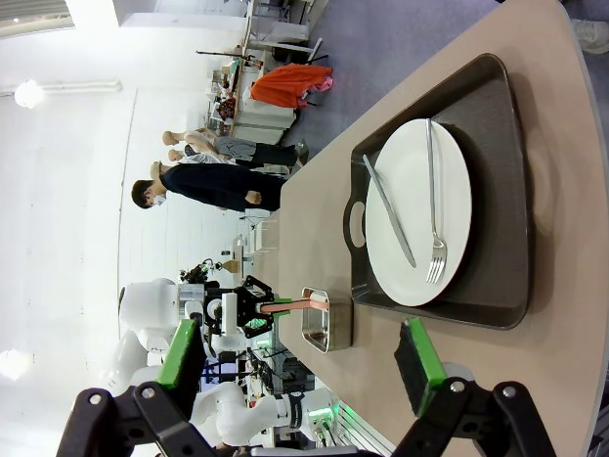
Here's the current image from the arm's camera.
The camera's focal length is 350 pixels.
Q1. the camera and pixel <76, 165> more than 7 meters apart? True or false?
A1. False.

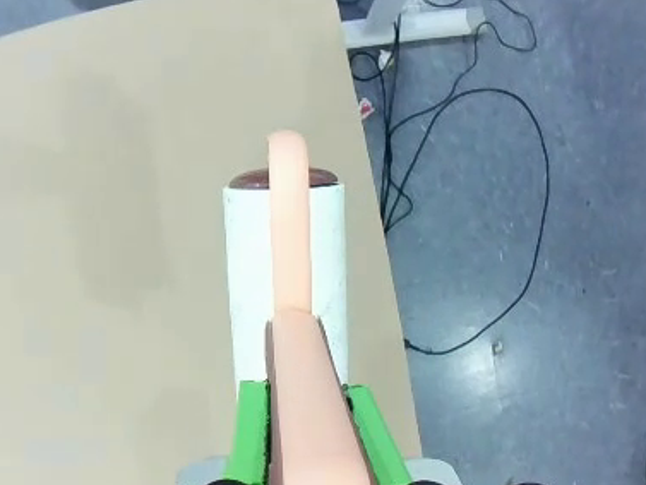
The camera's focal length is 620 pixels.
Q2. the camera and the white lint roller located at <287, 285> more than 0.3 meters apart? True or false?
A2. False.

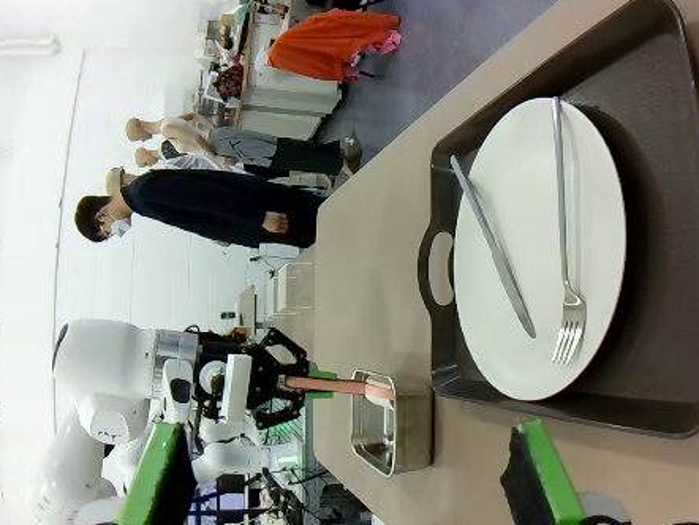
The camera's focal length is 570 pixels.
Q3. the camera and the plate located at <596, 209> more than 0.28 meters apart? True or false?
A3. True.

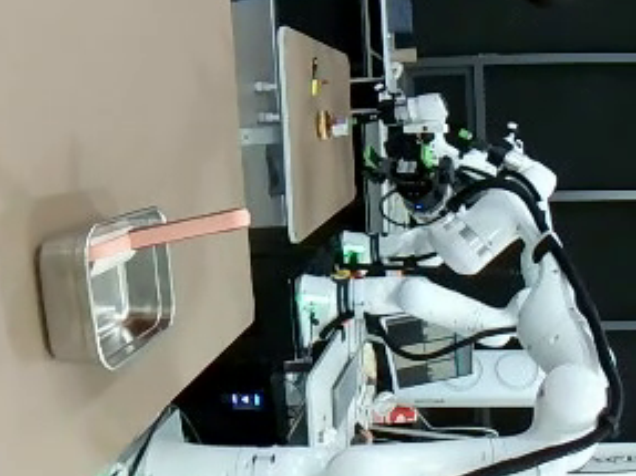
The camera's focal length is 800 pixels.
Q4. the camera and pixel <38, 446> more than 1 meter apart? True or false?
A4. False.

